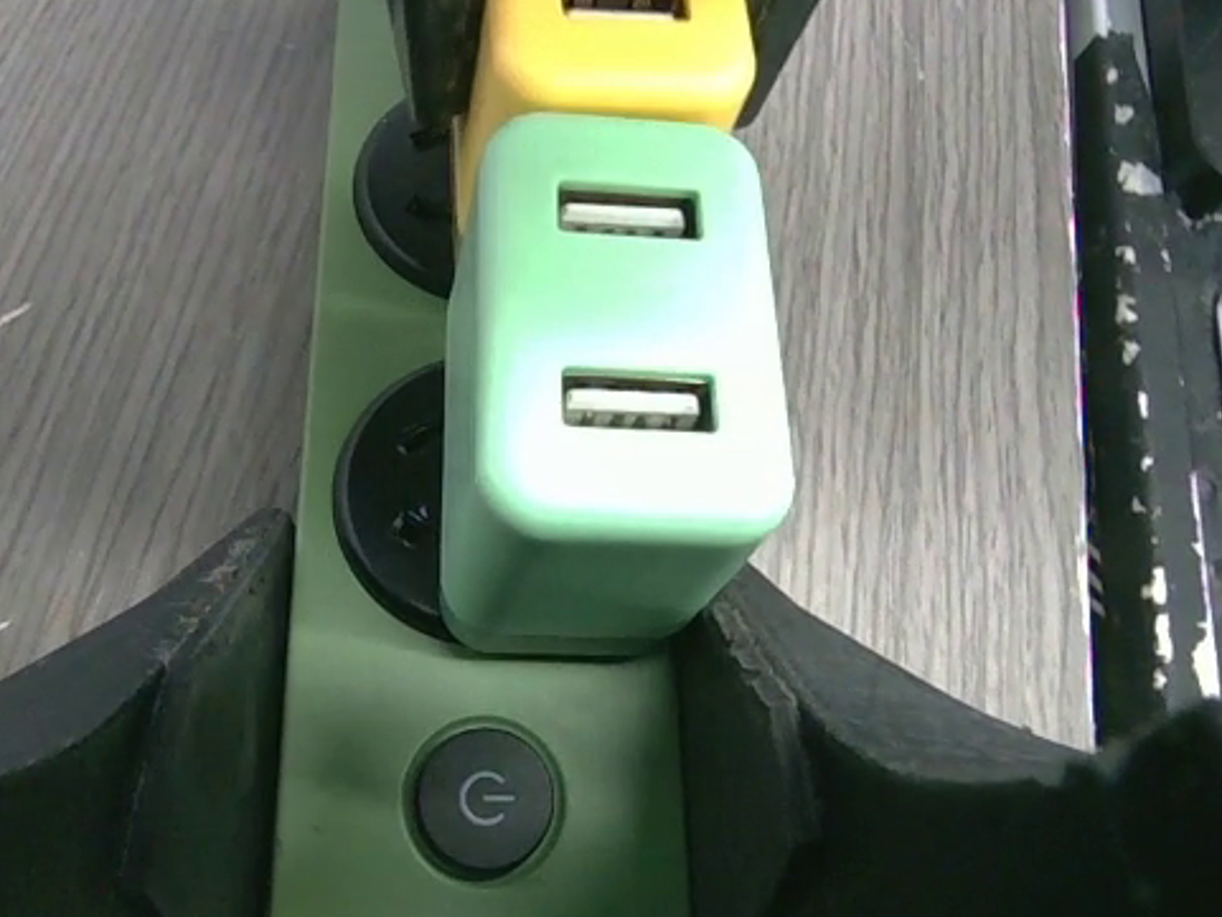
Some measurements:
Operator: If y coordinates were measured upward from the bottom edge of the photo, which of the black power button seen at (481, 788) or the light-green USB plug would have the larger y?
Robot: the light-green USB plug
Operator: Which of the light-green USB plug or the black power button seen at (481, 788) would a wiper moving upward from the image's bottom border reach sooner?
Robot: the black power button
